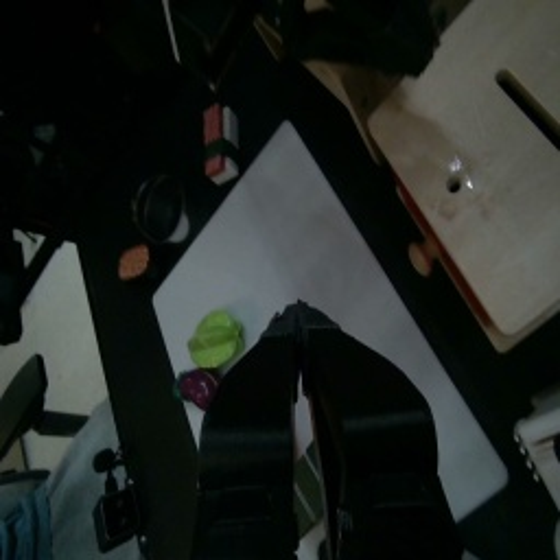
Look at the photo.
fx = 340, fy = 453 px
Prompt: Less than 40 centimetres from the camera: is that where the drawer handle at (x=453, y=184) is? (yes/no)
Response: yes

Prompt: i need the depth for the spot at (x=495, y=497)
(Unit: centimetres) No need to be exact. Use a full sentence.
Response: Along the camera's viewing axis, the spot at (x=495, y=497) is 27 centimetres out.

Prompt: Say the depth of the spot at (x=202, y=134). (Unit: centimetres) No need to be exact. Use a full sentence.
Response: The distance between the camera and the spot at (x=202, y=134) comes out to 50 centimetres.

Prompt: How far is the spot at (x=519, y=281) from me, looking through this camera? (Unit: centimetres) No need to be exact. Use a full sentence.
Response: The camera is separated from the spot at (x=519, y=281) by 19 centimetres.

